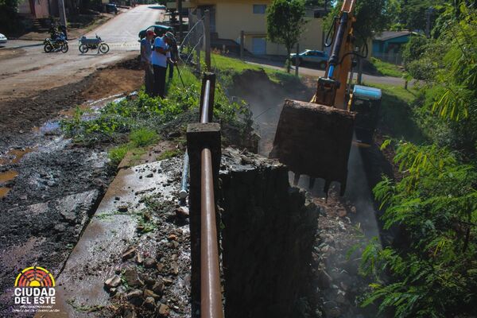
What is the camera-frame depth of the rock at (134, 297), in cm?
312.5
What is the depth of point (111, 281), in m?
3.305
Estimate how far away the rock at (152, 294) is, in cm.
314.6
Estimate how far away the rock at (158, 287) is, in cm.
320.0
